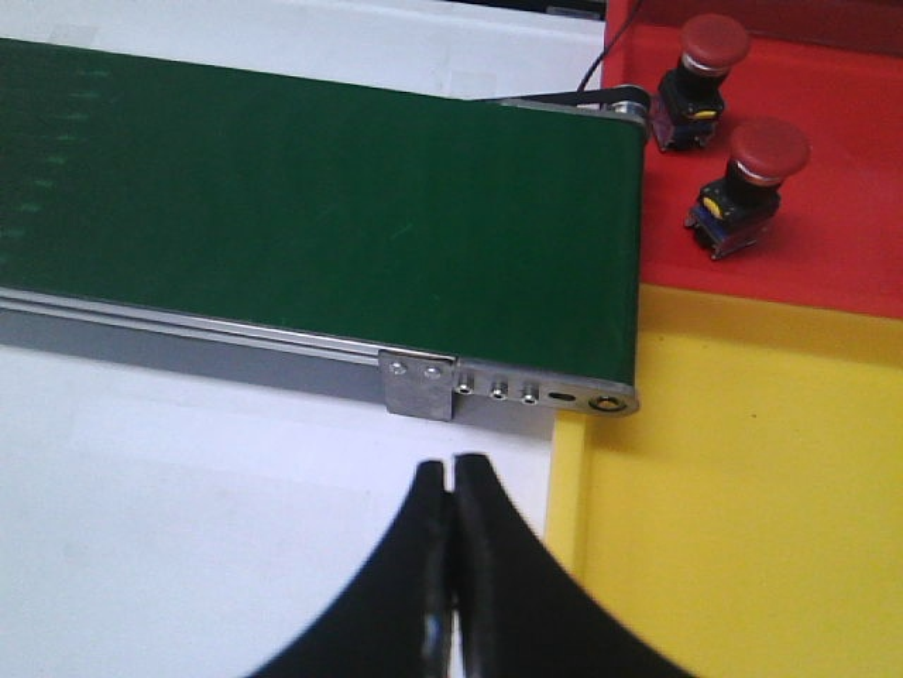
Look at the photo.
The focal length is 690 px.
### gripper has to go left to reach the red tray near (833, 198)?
No.

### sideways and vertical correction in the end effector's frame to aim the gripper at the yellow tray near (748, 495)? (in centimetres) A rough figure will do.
It's 14 centimetres right and 13 centimetres down.

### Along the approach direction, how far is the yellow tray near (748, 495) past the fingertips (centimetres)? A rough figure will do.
Around 19 centimetres to go.

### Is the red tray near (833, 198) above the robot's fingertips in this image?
Yes.

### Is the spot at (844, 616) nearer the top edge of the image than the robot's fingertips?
No.

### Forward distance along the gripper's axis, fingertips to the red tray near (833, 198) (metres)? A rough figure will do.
0.33 metres forward.

